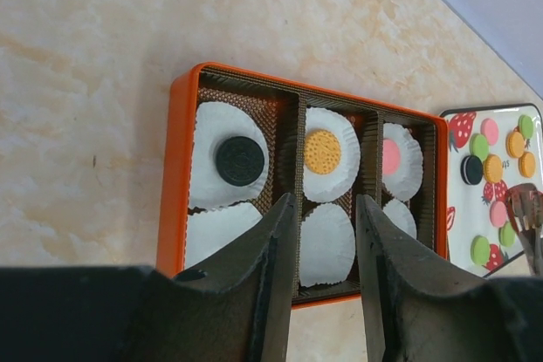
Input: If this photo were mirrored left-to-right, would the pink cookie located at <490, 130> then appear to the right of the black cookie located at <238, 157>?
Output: No.
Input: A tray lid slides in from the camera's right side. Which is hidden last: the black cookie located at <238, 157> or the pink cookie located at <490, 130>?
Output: The black cookie.
